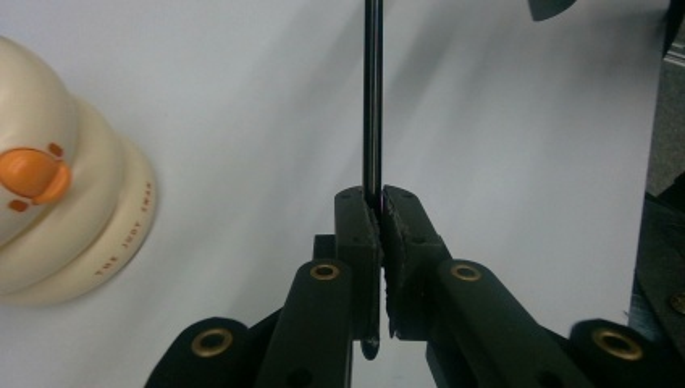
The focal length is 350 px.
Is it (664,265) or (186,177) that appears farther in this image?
(664,265)

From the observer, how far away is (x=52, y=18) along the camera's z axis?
271mm

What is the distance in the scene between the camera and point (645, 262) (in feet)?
0.886

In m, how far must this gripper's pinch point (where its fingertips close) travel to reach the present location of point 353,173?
0.106

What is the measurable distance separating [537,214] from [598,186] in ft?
0.148

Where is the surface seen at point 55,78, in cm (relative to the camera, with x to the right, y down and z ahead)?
(-11.6, -4.7, 14.1)

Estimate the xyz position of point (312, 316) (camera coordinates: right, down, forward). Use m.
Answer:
(-0.005, 0.021, 0.060)

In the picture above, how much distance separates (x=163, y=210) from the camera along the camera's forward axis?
0.208 m

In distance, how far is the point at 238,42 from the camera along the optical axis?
0.851 ft

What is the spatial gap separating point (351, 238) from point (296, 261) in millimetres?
124

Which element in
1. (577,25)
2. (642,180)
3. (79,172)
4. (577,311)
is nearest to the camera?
(79,172)

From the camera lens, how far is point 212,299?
0.189 metres

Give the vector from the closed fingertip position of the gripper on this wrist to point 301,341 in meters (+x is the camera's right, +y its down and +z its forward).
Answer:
(-0.016, 0.015, -0.060)

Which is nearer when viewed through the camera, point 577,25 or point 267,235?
point 267,235

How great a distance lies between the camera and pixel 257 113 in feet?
0.770

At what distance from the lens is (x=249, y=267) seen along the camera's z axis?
19.5 cm

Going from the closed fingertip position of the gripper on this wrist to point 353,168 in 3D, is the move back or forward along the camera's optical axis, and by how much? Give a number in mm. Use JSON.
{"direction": "forward", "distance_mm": 105}

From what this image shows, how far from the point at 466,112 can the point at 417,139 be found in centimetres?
4.0

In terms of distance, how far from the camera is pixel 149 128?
23.1cm

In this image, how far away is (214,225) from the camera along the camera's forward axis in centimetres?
20.5

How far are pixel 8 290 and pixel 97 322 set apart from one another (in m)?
0.048

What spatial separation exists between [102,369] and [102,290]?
1.58 inches

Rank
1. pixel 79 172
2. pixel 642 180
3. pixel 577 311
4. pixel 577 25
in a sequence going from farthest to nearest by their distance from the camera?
pixel 577 25
pixel 642 180
pixel 577 311
pixel 79 172

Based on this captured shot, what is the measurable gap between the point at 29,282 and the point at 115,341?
0.053 meters

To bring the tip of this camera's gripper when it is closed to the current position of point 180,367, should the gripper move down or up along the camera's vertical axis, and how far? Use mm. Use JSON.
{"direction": "down", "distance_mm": 18}

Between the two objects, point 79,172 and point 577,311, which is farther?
point 577,311

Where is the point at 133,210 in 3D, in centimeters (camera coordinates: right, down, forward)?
(-10.8, 0.9, 17.9)
